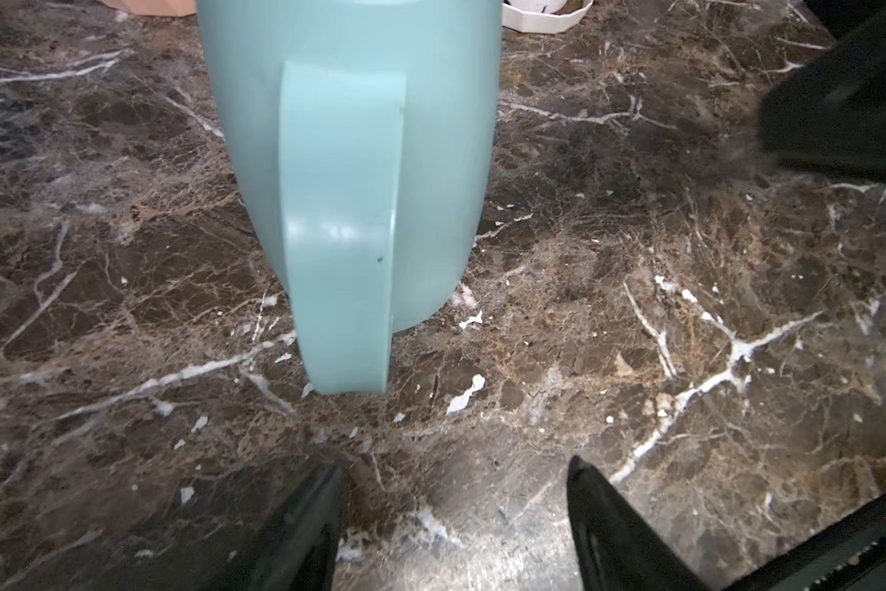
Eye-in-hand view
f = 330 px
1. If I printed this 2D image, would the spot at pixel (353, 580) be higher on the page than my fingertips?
No.
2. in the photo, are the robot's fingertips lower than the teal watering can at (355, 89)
Yes.
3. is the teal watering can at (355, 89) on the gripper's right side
no
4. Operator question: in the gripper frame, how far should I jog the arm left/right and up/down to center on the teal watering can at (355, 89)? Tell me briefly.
Move the gripper 2 cm left and 9 cm up.
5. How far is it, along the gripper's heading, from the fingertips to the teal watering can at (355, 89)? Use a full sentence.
The axial distance from the jaws to the teal watering can at (355, 89) is 2 cm.
